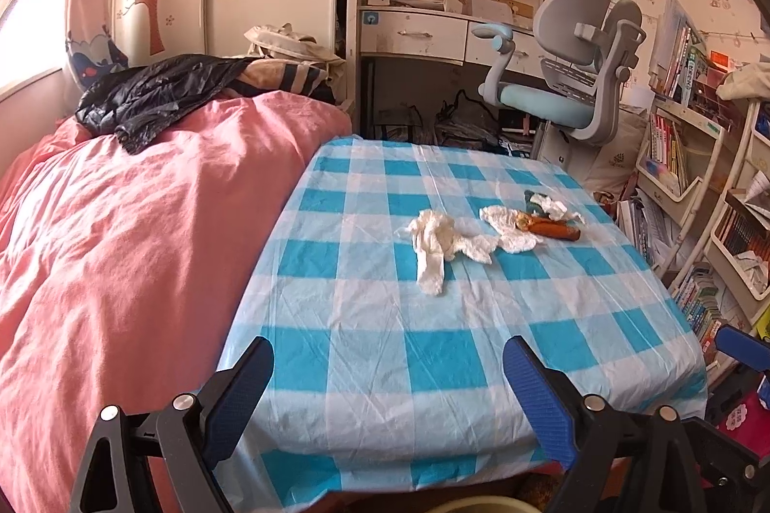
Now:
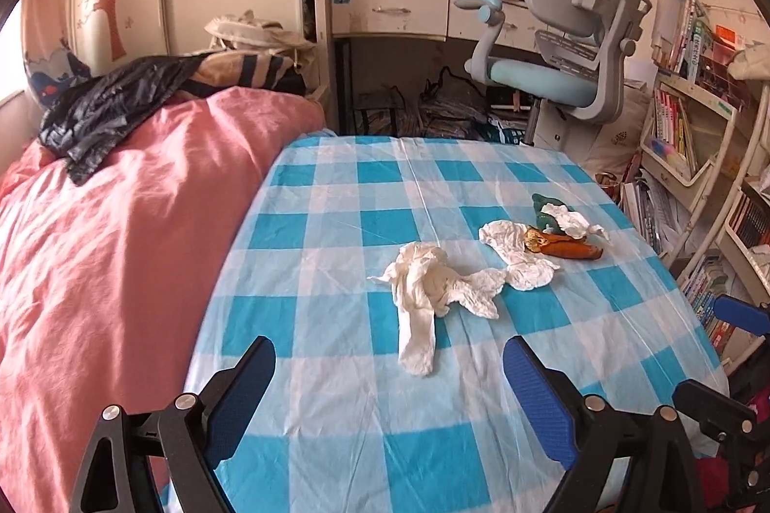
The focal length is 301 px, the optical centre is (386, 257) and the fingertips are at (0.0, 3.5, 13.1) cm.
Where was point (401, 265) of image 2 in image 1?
[420, 222]
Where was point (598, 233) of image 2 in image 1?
[575, 218]
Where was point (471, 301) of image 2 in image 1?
[470, 250]
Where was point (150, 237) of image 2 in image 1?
[216, 191]
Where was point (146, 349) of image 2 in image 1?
[210, 268]
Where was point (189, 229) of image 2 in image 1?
[248, 191]
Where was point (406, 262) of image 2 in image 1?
[424, 221]
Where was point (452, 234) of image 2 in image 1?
[459, 213]
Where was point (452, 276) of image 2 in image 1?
[457, 234]
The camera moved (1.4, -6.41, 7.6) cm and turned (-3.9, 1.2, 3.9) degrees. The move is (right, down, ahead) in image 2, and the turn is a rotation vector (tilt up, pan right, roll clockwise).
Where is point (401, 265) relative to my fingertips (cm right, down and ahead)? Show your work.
Same point in image 1: (420, 222)
Lens distortion: small
With the camera's turn undone = (420, 222) rotated by (3.9, -1.2, -3.9) degrees = (411, 199)
Shift in y = 199 − 265 = -66 px
Pixels from centre = 199 − 257 = -58 px
Depth = (focal length × move down − pixels from centre × move ahead) ÷ shift = (301 × (-6.41) − (-58) × 7.6) ÷ (-66) = (-1929.41 − (-440.8)) ÷ (-66) = -1488.61 ÷ (-66) = 22.6 cm
Right of the camera = (x − centre x) × depth ÷ focal length = (401 − 386) × 22.6 ÷ 301 = 1.1 cm
Down from the camera = (y − centre y) × depth ÷ focal length = (265 − 257) × 22.6 ÷ 301 = 0.6 cm
Offset = (right, down, depth) − fingertips = (1.1, 0.6, 22.6) − (0.0, 3.5, 13.1) = (1.1, -2.9, 9.5) cm
Would the fingertips close on that exact spot? no
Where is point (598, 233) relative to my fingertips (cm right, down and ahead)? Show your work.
Same point in image 1: (575, 218)
Lens distortion: too large to triangulate
Depth by eye ≈ 26.1 cm
Right of the camera ≈ 22.5 cm
Down from the camera ≈ -2.6 cm
Offset = (right, down, depth) − fingertips = (22.5, -2.6, 26.1) − (0.0, 3.5, 13.1) = (22.5, -6.1, 13.0) cm
Would the fingertips close on that exact spot? no
